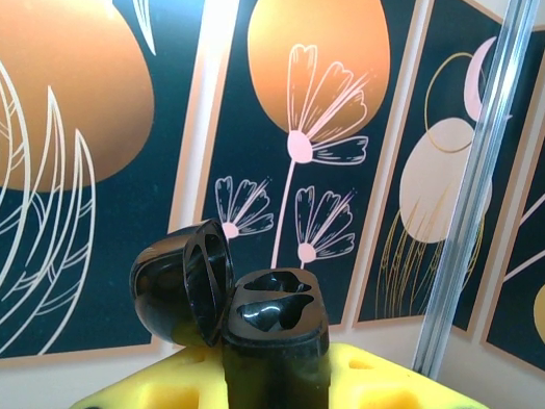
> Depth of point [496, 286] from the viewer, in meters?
0.806 m
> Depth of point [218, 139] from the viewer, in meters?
0.542 m
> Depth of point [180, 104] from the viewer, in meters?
0.505 m
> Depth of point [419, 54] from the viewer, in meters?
0.704 m
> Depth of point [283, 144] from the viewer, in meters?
0.598 m
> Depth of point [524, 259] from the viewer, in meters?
0.767 m
